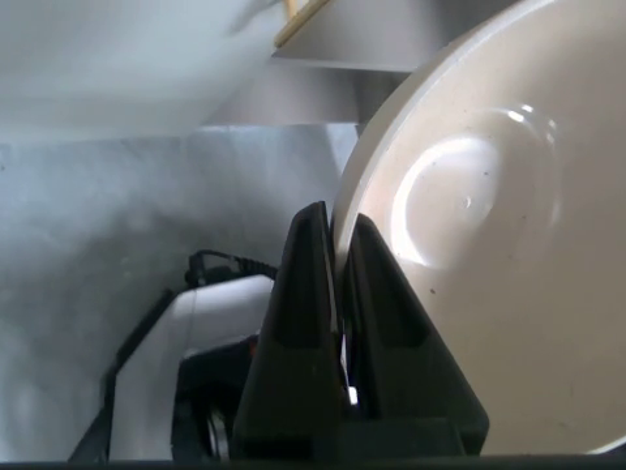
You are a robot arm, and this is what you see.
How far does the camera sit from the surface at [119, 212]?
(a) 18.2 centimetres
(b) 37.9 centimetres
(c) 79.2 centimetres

c

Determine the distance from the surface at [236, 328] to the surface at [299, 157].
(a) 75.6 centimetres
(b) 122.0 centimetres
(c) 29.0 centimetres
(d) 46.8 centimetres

d

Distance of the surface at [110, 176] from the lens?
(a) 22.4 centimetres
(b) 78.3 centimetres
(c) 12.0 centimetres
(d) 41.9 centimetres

b

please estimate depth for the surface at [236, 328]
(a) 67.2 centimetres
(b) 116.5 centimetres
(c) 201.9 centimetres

a

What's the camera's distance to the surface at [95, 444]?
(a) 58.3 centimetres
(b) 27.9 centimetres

a

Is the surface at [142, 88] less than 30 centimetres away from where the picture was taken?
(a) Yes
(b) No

b

